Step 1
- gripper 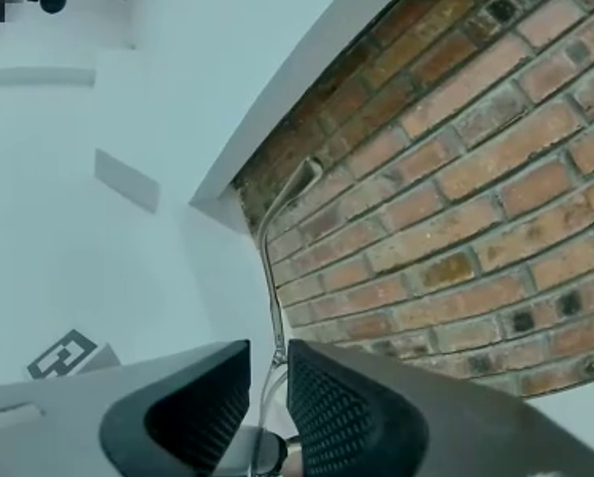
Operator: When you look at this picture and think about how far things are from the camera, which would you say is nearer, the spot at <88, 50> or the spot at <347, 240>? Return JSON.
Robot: {"estimate": "spot at <347, 240>"}
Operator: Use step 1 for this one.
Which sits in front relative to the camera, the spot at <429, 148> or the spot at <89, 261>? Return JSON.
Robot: {"estimate": "spot at <429, 148>"}
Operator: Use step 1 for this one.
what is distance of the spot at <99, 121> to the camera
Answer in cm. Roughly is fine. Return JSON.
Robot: {"estimate_cm": 59}
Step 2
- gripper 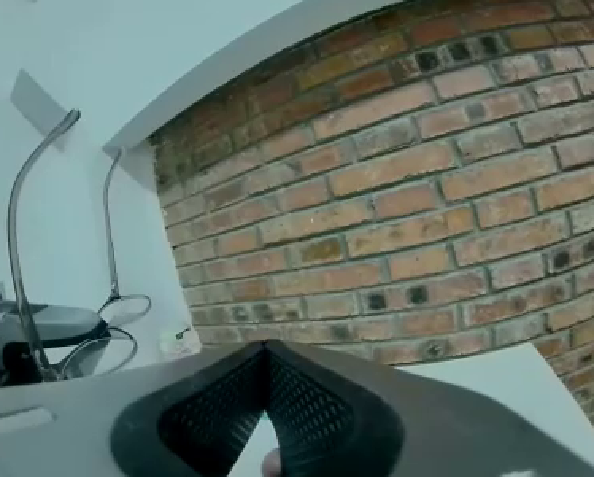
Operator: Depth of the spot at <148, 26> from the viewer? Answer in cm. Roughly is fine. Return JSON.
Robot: {"estimate_cm": 36}
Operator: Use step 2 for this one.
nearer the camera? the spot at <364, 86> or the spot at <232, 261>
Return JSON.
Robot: {"estimate": "spot at <364, 86>"}
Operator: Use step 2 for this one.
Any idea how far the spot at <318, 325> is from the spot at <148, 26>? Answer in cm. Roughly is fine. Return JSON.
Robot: {"estimate_cm": 77}
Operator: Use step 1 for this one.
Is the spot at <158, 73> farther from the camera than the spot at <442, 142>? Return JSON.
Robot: {"estimate": true}
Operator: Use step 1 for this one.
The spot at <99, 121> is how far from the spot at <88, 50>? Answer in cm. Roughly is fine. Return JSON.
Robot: {"estimate_cm": 45}
